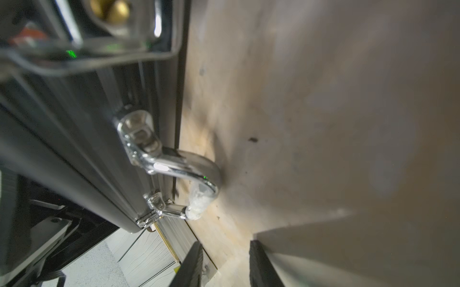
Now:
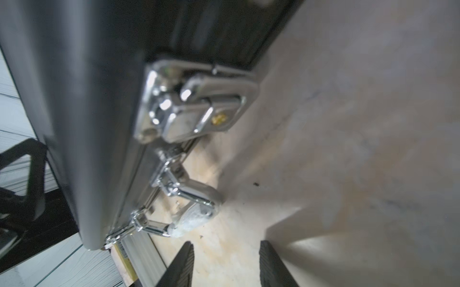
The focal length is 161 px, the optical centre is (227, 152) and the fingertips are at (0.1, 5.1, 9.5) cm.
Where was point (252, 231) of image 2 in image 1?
[263, 207]
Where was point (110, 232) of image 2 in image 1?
[137, 217]
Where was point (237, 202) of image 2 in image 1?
[239, 172]
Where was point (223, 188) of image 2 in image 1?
[220, 158]
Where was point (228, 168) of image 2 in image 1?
[218, 126]
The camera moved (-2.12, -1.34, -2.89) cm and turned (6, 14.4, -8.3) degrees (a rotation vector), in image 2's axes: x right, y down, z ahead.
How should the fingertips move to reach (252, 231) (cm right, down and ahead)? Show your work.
In image 1: (263, 207)
Lens distortion: small
Without the rotation = (263, 207) rotated by (-6, -14.4, 8.3) degrees = (213, 227)
Parallax in x = 213 - 252 = -39 px
Pixels from centre = 213 - 227 = -14 px
Depth = (focal length * move right - pixels from centre * move ahead) / parallax = (161 * (-2.12) - (-14) * (-2.89)) / (-39) = (-341.32 - 40.46) / (-39) = -381.78 / (-39) = 9.8 cm
Right of the camera ≈ 1.5 cm
Down from the camera ≈ 4.5 cm
From the fingertips = (right, down, depth) - fingertips = (1.5, 4.5, 9.8) - (0.1, 5.1, 9.5) = (1.4, -0.6, 0.3) cm
Between the fingers? maybe
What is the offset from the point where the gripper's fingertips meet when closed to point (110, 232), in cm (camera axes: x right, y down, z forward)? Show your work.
In image 1: (137, 217)
Lens distortion: small
Without the rotation = (137, 217) rotated by (-6, -14.4, 8.3) degrees = (53, 234)
Parallax in x = 53 - 110 = -57 px
Pixels from centre = 53 - 227 = -174 px
Depth = (focal length * move right - pixels from centre * move ahead) / parallax = (161 * (-2.12) - (-174) * (-2.89)) / (-57) = (-341.32 - 502.86) / (-57) = -844.18 / (-57) = 14.8 cm
Right of the camera ≈ -10.8 cm
Down from the camera ≈ 6.9 cm
From the fingertips = (right, down, depth) - fingertips = (-10.8, 6.9, 14.8) - (0.1, 5.1, 9.5) = (-10.9, 1.8, 5.3) cm
Between the fingers? no
